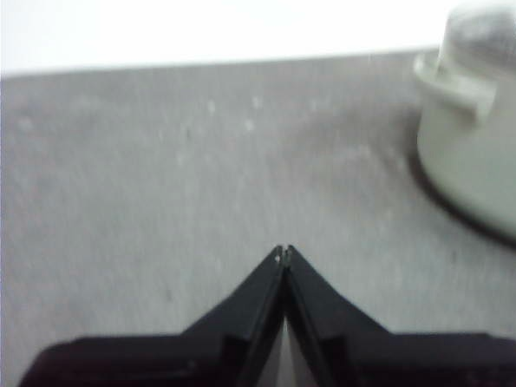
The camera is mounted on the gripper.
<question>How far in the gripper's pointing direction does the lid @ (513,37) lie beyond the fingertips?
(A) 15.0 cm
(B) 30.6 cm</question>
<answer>(B)</answer>
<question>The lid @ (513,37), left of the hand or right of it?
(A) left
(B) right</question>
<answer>(B)</answer>
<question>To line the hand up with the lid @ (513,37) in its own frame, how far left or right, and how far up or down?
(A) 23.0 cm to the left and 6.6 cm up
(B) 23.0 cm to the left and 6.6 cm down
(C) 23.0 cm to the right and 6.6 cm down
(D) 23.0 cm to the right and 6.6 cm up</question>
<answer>(D)</answer>
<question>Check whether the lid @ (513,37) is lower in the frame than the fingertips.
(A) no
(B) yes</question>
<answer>(A)</answer>
